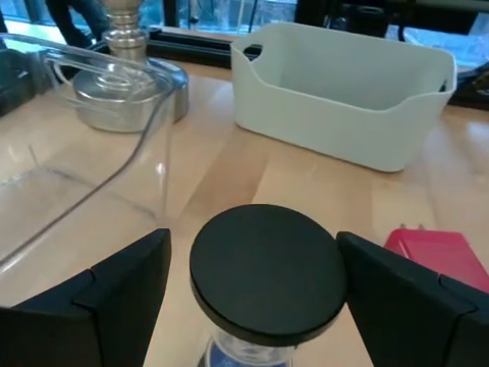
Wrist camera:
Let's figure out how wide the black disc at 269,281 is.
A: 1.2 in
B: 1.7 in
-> B: 1.7 in
